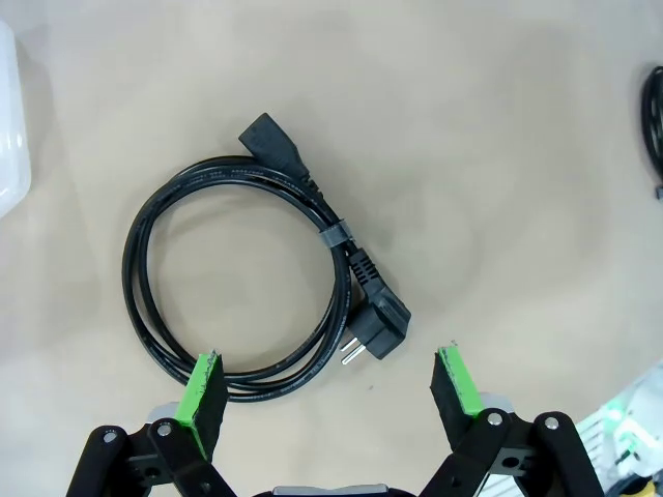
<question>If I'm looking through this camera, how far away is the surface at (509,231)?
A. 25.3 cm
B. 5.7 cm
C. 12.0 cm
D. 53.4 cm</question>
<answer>A.</answer>
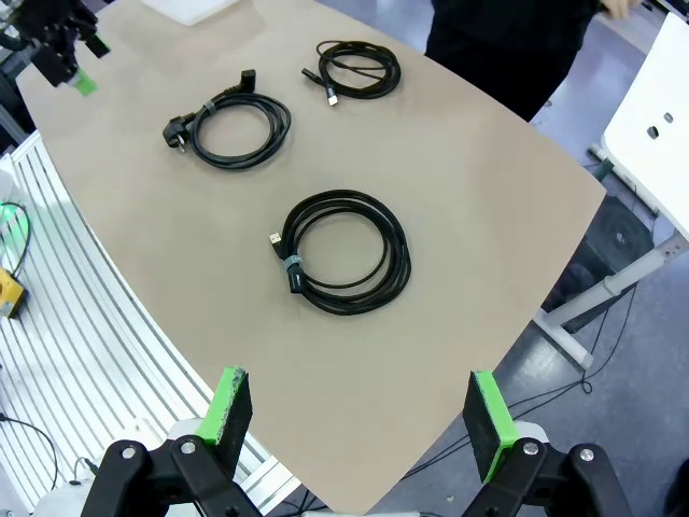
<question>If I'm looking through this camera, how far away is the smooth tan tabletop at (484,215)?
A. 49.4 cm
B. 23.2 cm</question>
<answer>A.</answer>
